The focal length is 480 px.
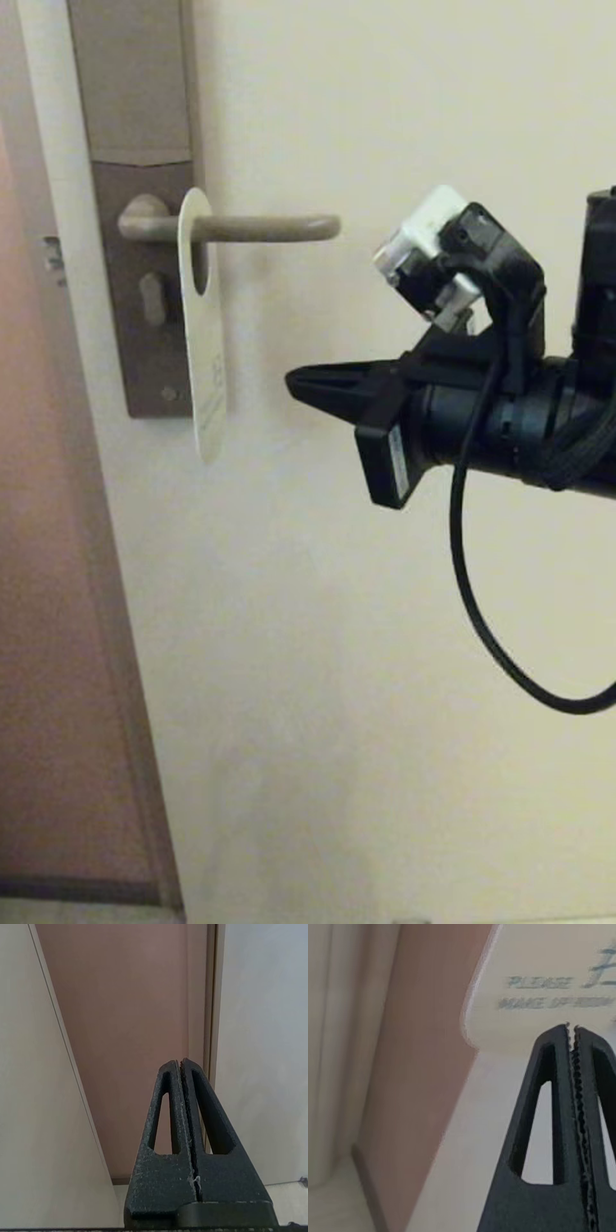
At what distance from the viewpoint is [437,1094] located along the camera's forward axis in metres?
0.676

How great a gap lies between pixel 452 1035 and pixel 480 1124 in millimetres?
179

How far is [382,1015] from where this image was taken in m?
0.851

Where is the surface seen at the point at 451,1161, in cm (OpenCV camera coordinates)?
(-1.1, 9.4, 54.3)

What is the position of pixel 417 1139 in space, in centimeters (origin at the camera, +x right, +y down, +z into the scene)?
(-6.6, 9.6, 75.8)

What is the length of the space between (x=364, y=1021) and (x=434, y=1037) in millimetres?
207

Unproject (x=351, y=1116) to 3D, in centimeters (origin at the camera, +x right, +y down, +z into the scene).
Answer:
(-21.9, 7.7, 100.7)

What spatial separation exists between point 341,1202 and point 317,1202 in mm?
47

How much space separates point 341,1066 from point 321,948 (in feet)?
0.888

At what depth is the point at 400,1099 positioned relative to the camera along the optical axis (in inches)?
31.83

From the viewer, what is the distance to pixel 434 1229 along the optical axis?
622 millimetres

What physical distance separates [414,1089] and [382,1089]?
16.4 centimetres

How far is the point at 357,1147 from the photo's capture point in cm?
108.2

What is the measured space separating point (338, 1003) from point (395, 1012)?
0.328 ft

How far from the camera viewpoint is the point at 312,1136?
3.028 feet

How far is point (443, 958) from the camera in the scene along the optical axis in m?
0.603

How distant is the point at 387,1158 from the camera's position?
909mm

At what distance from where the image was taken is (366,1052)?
88.9cm
